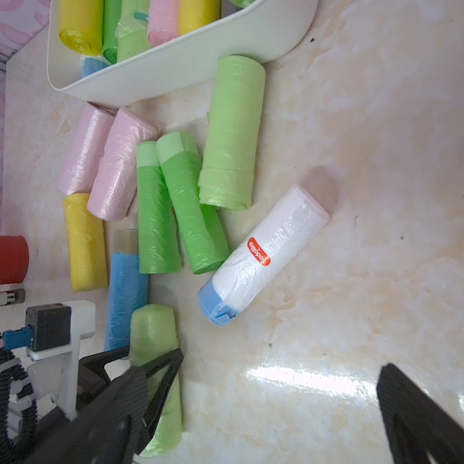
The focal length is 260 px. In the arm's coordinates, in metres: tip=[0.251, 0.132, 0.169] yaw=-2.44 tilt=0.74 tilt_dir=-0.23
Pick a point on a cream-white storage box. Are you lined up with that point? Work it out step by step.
Cream-white storage box: pixel (190, 60)
Where the gripper would land if lowered vertically: (343, 312)
Offset right in the picture ≈ -0.133 m
Offset up in the picture ≈ 0.233 m
Picture right, in the arm's axes = (cos(yaw), sin(yaw)) = (cos(-2.44), sin(-2.44)) = (-0.764, -0.645)
Picture up, in the arm's axes = (-sin(yaw), cos(yaw)) = (0.645, -0.764)
Move = offset right × picture right + offset up × picture up = -0.133 × (-0.764, -0.645) + 0.233 × (0.645, -0.764) = (0.252, -0.092) m
New position = tip + move = (0.251, 0.132) + (0.252, -0.092) = (0.503, 0.040) m
Distance to move = √(0.252² + (-0.092)²) = 0.268 m
Lined up (within 0.02 m)? 0.268 ≥ 0.02, so no
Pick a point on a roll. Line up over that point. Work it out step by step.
Roll: pixel (156, 334)
Where the gripper would land if lowered vertically: (343, 312)
Offset right in the picture ≈ -0.193 m
Offset up in the picture ≈ -0.033 m
Picture right, in the arm's axes = (cos(yaw), sin(yaw)) = (cos(-2.44), sin(-2.44)) = (-0.764, -0.645)
Picture up, in the arm's axes = (-sin(yaw), cos(yaw)) = (0.645, -0.764)
Move = offset right × picture right + offset up × picture up = -0.193 × (-0.764, -0.645) + (-0.033) × (0.645, -0.764) = (0.126, 0.150) m
New position = tip + move = (0.251, 0.132) + (0.126, 0.150) = (0.377, 0.282) m
Distance to move = √(0.126² + 0.150²) = 0.196 m
Lined up to begin with (within 0.02 m)? 0.196 ≥ 0.02, so no
